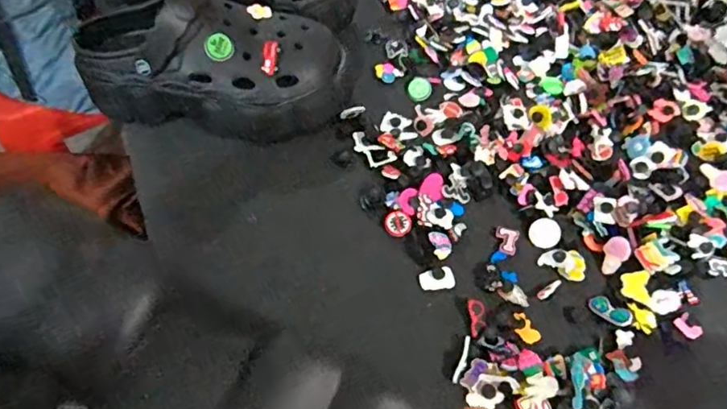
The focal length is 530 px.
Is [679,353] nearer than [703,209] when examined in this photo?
Yes

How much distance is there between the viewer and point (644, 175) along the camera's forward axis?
531 mm

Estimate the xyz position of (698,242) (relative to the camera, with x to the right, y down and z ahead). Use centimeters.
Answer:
(30.5, 3.5, 47.7)

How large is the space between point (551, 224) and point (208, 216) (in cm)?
32.6

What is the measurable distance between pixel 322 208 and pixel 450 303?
15.4 cm

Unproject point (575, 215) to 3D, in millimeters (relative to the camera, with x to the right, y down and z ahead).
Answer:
(201, 11, 501)

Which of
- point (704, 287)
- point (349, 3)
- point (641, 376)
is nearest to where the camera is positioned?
point (641, 376)

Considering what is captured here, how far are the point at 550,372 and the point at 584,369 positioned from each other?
0.026 meters

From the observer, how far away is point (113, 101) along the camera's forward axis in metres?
0.571

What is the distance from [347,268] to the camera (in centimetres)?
47.9

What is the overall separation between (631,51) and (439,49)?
0.699ft

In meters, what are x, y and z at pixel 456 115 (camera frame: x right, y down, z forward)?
(0.098, -0.092, 0.564)

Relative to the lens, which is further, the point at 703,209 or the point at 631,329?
the point at 703,209

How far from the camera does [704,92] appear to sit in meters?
0.584

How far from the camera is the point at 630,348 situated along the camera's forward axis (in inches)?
16.89

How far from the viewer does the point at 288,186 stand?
535 millimetres

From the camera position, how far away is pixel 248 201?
1.731 ft

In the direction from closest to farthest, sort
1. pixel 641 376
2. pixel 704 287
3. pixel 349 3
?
pixel 641 376, pixel 704 287, pixel 349 3

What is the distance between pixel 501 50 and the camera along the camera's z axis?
24.78 inches

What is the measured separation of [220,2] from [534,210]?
371 millimetres

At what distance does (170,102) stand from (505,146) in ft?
1.128

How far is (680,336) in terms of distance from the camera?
17.08 inches

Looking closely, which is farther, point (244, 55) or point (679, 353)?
point (244, 55)
